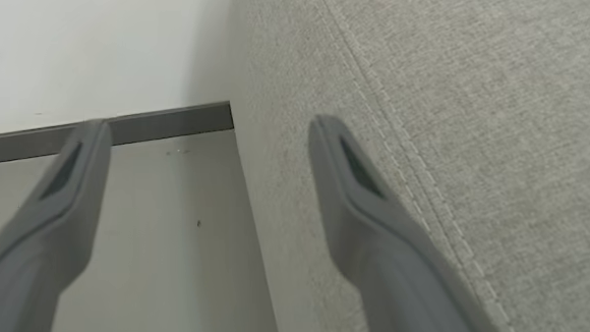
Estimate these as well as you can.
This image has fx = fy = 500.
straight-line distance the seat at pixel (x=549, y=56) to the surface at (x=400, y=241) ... 13.6cm
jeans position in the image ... not in frame
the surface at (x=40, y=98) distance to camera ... 51.8cm
